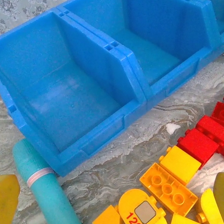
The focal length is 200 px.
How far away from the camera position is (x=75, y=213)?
255mm

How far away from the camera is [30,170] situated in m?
0.255

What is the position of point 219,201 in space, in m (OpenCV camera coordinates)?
(0.049, 0.041, 0.089)

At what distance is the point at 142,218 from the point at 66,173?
11.0 cm

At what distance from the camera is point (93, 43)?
27.7 centimetres

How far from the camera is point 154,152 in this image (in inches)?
11.23

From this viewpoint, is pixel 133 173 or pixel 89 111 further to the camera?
pixel 89 111

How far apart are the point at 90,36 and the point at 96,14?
147mm

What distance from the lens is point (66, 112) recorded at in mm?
348

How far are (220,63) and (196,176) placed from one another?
223 millimetres

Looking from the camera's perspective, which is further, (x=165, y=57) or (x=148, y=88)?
(x=165, y=57)

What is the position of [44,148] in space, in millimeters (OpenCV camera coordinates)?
(-78, 42, 224)

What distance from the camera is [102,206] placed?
255mm

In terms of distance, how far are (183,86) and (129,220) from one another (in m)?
0.236

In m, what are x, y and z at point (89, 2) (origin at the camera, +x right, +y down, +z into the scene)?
(-0.044, -0.212, 0.373)

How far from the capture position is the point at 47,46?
37.2cm

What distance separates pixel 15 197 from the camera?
91 millimetres

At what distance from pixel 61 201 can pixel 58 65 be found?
0.275 m

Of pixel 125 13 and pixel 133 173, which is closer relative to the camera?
pixel 133 173

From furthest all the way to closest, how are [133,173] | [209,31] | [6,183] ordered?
[209,31] > [133,173] > [6,183]

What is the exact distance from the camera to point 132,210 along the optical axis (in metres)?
0.218

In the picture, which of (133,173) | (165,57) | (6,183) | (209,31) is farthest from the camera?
(165,57)

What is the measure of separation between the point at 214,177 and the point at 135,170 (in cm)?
10.3
